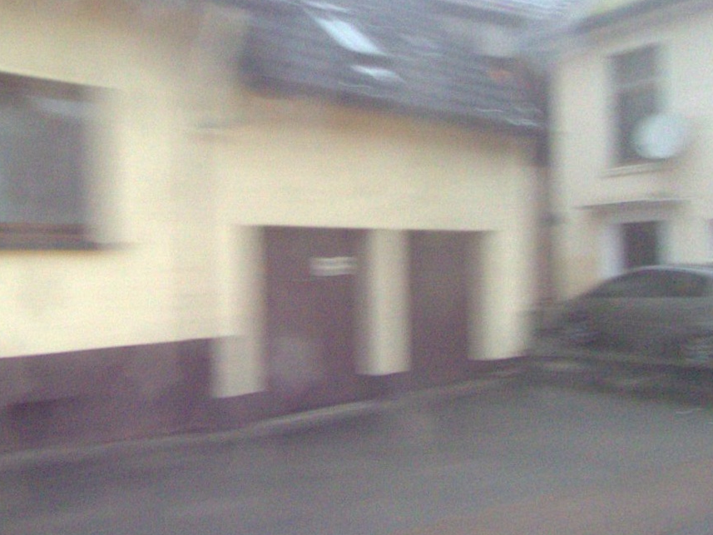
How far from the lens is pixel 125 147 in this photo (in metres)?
7.06

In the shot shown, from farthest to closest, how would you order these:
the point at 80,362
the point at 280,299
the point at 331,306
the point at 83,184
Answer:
the point at 331,306 > the point at 280,299 > the point at 83,184 > the point at 80,362

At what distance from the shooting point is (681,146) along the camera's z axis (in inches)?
683

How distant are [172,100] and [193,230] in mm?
1172

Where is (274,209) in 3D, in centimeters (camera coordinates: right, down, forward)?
(-85, -58, 855)

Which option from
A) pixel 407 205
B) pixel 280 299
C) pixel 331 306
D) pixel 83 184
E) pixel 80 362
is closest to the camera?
pixel 80 362

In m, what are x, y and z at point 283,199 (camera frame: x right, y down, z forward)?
(-0.77, -0.68, 8.66)

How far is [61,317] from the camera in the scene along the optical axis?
653cm

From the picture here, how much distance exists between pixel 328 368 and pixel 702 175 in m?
10.8

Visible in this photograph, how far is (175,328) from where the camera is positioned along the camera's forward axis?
747 cm

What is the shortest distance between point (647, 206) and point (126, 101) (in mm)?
13640

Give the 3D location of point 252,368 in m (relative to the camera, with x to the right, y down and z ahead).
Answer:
(-1.04, 0.97, 8.21)

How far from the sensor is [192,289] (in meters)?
7.65

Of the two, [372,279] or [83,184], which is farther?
[372,279]

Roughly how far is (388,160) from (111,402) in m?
4.68

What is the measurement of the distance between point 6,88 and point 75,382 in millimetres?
2453

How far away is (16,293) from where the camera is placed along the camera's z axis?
20.3 ft

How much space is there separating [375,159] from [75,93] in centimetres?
404

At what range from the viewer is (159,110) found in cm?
738

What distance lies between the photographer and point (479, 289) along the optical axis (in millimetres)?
12015

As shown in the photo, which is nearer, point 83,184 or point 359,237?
point 83,184

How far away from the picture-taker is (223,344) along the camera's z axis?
7.88m
